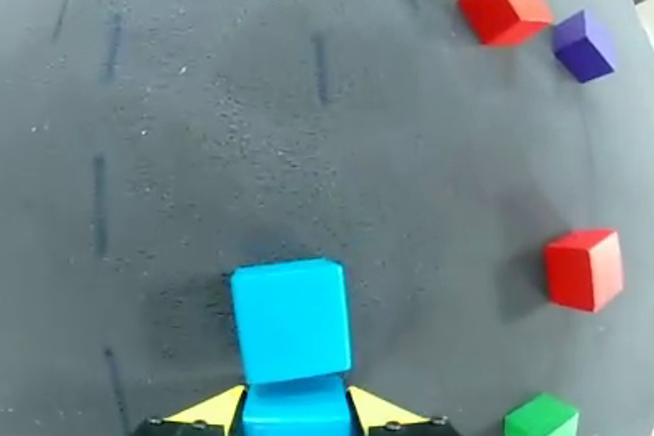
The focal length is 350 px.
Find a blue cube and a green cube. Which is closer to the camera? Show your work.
Blue cube: pixel (289, 304), depth ~ 8.9 cm
Green cube: pixel (540, 426), depth ~ 11.7 cm
Comparison: 8.9 < 11.7
Closer: blue cube
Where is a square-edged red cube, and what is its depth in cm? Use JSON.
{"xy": [584, 261], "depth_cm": 10.9}
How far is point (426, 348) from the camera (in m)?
0.128
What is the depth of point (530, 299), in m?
0.134
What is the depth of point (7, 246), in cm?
10.4
